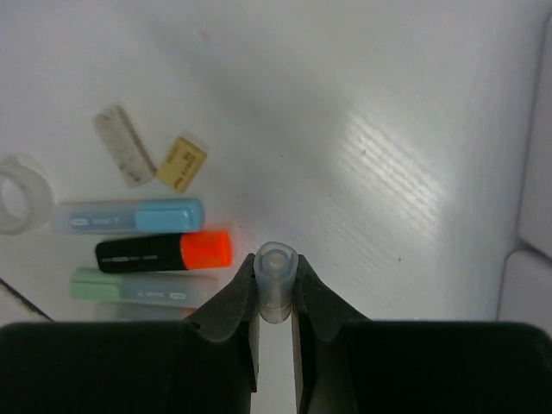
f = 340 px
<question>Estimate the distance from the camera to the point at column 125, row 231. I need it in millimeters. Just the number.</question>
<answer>242</answer>
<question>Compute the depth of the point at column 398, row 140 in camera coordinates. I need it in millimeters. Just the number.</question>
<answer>219</answer>
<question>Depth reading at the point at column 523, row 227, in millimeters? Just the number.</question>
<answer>215</answer>
